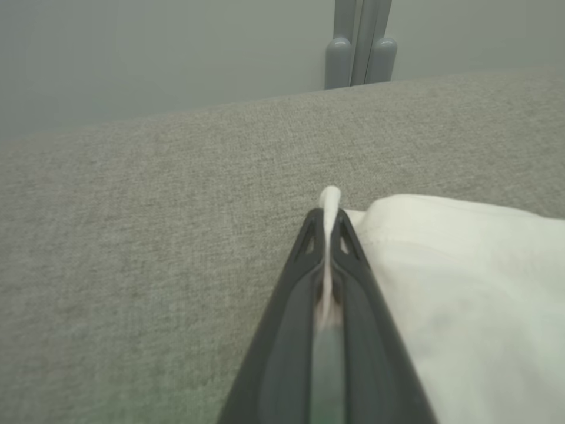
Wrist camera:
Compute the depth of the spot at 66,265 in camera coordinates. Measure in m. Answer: 0.108
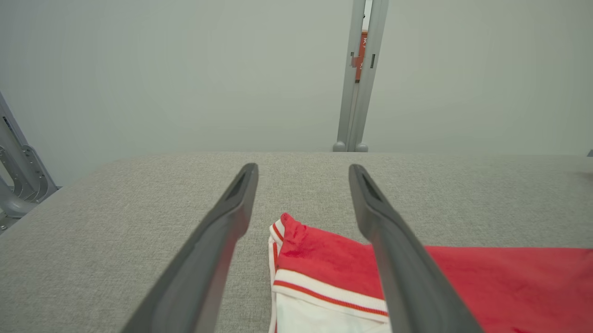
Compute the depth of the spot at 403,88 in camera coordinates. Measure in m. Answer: 0.627
